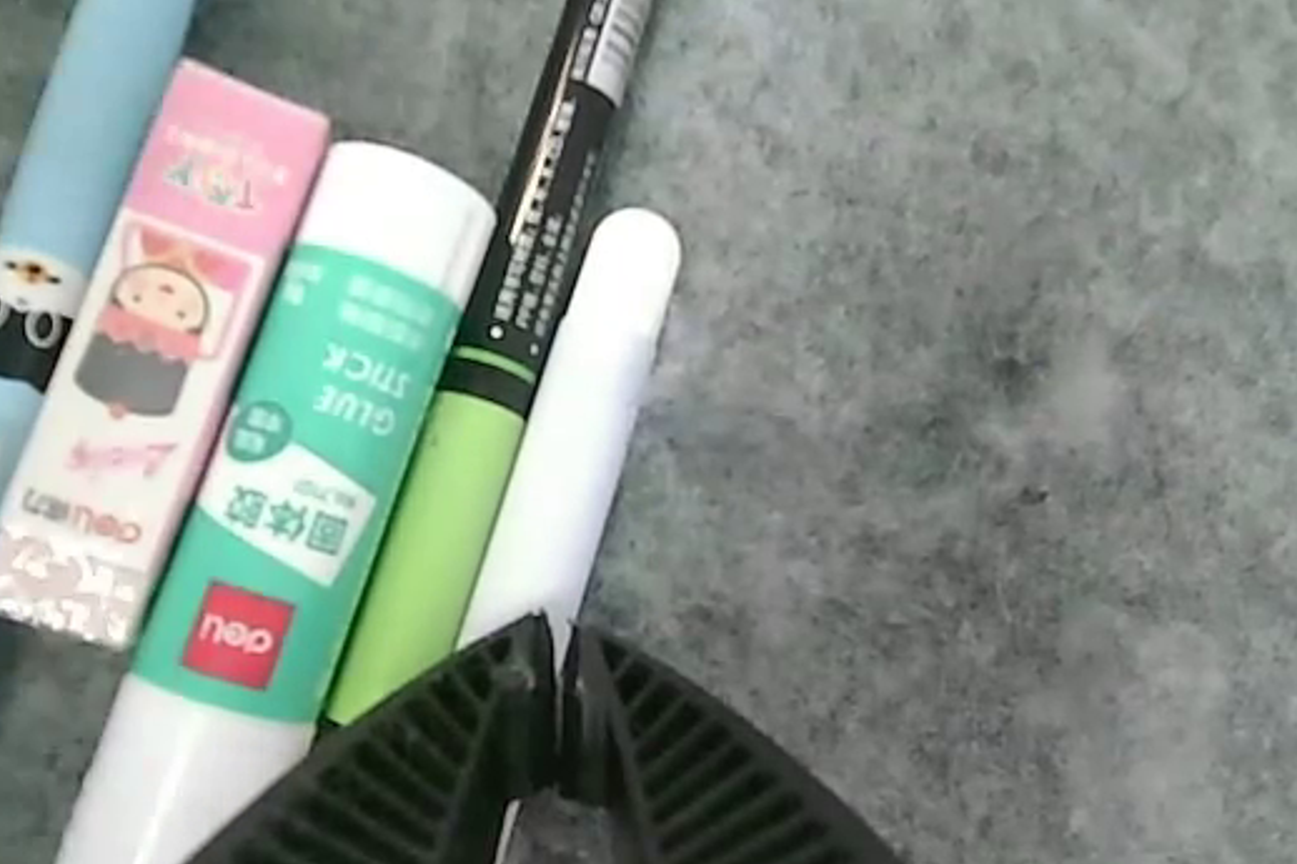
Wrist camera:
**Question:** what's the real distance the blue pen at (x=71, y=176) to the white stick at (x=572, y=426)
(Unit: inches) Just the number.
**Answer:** 2.4

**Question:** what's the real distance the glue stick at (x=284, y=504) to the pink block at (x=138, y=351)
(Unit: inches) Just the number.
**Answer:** 0.9

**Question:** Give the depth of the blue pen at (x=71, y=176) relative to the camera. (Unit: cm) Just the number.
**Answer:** 12.2

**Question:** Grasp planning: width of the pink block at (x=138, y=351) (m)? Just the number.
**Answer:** 0.017

